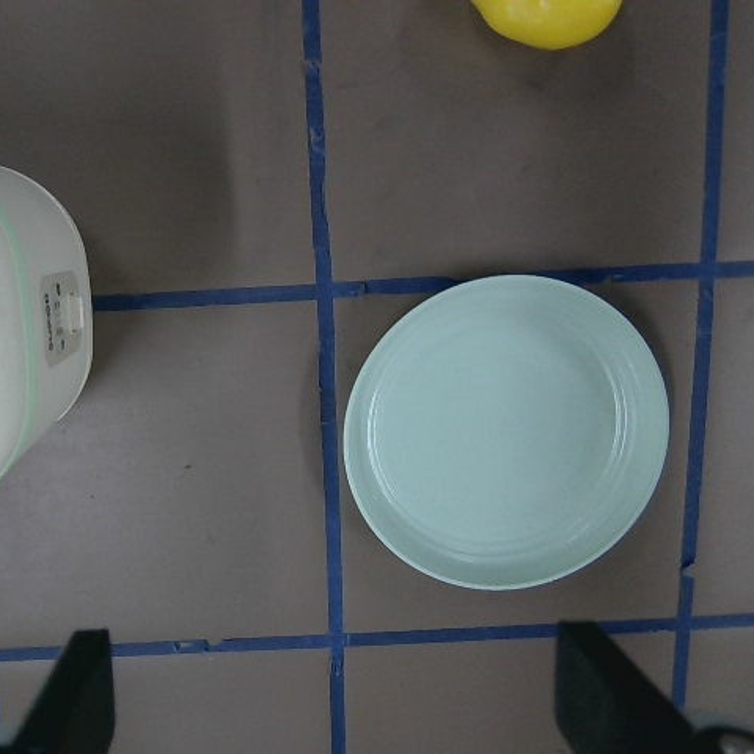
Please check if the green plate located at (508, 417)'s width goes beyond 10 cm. Yes.
